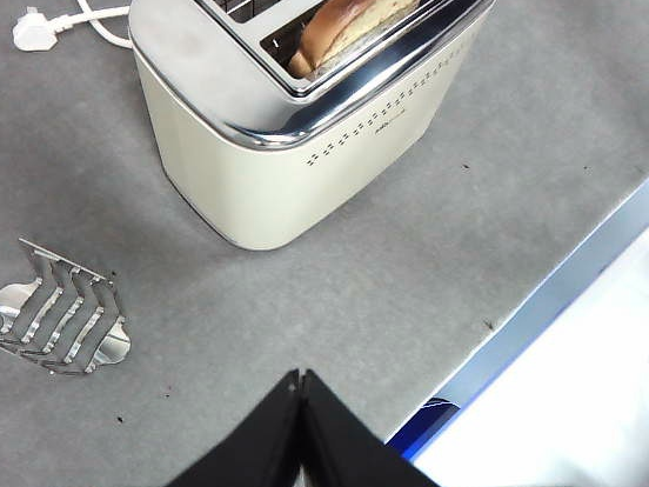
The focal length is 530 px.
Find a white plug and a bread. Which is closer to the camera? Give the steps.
White plug: at (34, 34), depth ≈ 51.4 cm
Bread: at (345, 19), depth ≈ 32.3 cm
Depths: 32.3 < 51.4
Closer: bread
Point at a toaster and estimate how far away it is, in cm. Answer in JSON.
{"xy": [266, 148], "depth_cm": 31.4}
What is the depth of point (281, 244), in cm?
46.1
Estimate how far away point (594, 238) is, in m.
0.533
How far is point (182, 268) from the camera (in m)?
0.466
